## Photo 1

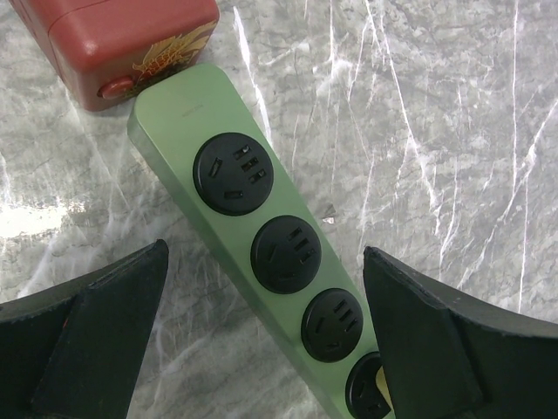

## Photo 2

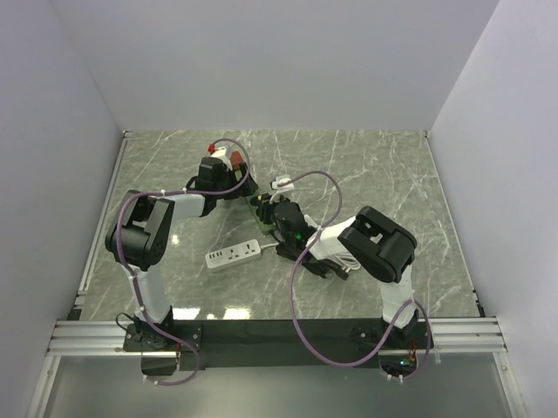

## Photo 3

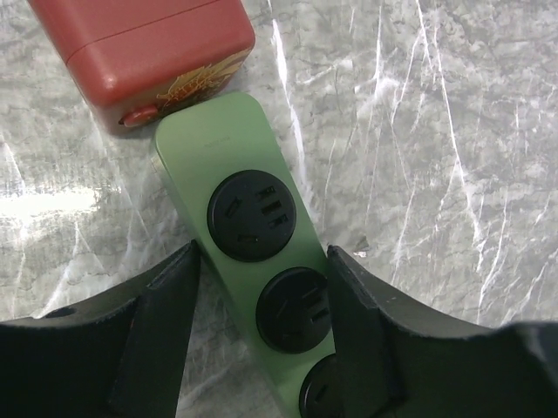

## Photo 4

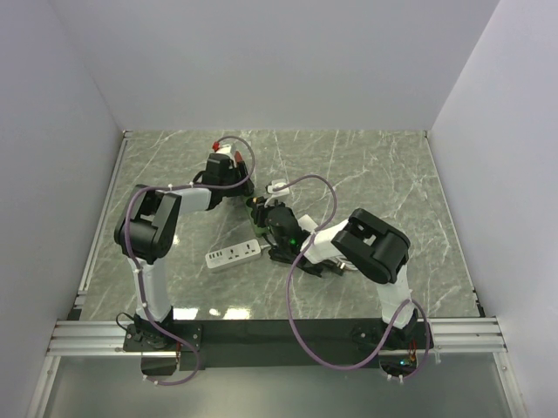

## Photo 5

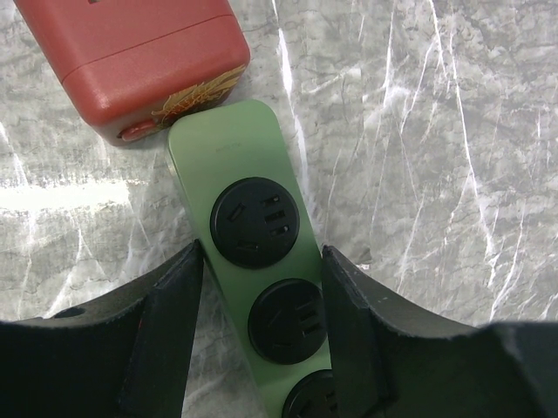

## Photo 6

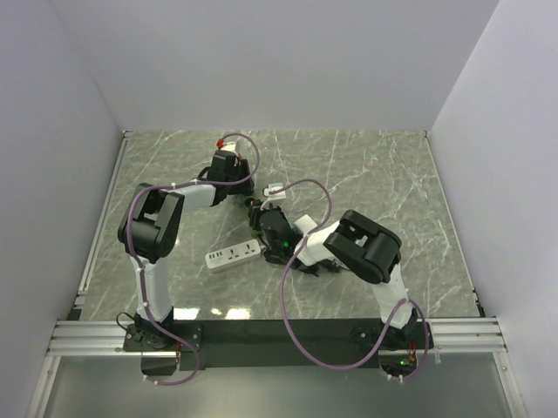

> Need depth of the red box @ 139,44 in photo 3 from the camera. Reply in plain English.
The range from the camera to the red box @ 139,44 in photo 3 is 95 mm.
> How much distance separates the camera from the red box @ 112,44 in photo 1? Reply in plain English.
The depth of the red box @ 112,44 in photo 1 is 106 mm.
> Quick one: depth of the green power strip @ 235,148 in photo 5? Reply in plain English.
The estimated depth of the green power strip @ 235,148 in photo 5 from the camera is 133 mm.
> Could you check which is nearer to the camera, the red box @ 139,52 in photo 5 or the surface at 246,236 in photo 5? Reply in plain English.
In the depth comparison of the red box @ 139,52 in photo 5 and the surface at 246,236 in photo 5, the closer one is the red box @ 139,52 in photo 5.
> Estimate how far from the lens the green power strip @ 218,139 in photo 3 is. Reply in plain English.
The green power strip @ 218,139 in photo 3 lies at roughly 126 mm from the camera.
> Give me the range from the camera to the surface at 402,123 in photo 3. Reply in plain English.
Relative to the camera, the surface at 402,123 in photo 3 sits at a depth of 201 mm.
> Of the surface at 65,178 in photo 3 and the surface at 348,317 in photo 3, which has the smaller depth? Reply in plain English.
The surface at 65,178 in photo 3 and the surface at 348,317 in photo 3 differ in depth, and the closer of them is the surface at 348,317 in photo 3.
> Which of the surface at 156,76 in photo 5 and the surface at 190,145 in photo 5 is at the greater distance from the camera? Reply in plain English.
Comparing how far the surface at 156,76 in photo 5 and the surface at 190,145 in photo 5 are from the camera, the farther is the surface at 190,145 in photo 5.
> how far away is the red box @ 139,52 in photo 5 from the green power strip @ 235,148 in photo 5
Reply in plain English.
Straight-line distance, the green power strip @ 235,148 in photo 5 to the red box @ 139,52 in photo 5: 48 mm.
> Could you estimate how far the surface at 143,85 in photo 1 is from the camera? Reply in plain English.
Relative to the camera, the surface at 143,85 in photo 1 sits at a depth of 146 mm.
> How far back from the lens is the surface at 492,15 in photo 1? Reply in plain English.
The distance between the lens and the surface at 492,15 in photo 1 is 290 mm.
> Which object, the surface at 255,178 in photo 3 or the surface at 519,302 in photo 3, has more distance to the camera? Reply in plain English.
Ranking the surface at 255,178 in photo 3 and the surface at 519,302 in photo 3 by depth, the farther comes out as the surface at 519,302 in photo 3.
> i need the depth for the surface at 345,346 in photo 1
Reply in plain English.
By my estimate, the surface at 345,346 in photo 1 is 171 mm from the camera.
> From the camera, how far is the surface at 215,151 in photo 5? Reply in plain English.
Relative to the camera, the surface at 215,151 in photo 5 sits at a depth of 131 mm.
